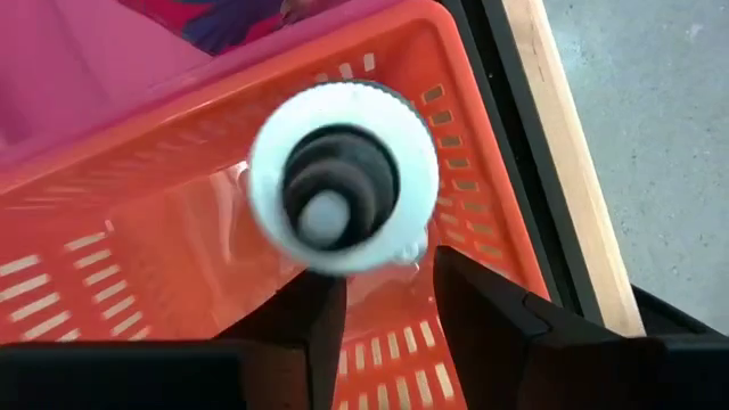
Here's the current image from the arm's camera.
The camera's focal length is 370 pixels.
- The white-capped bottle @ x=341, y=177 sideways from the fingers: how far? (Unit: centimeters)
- Best guess: 1.3 cm to the left.
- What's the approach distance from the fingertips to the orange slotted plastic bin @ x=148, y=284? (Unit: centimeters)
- The orange slotted plastic bin @ x=148, y=284: 3.5 cm.
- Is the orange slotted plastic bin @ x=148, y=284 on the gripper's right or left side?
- Should be left.
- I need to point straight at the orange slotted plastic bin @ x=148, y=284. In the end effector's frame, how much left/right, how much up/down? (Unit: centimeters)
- It's 9.9 cm to the left and 2.9 cm down in the gripper's frame.
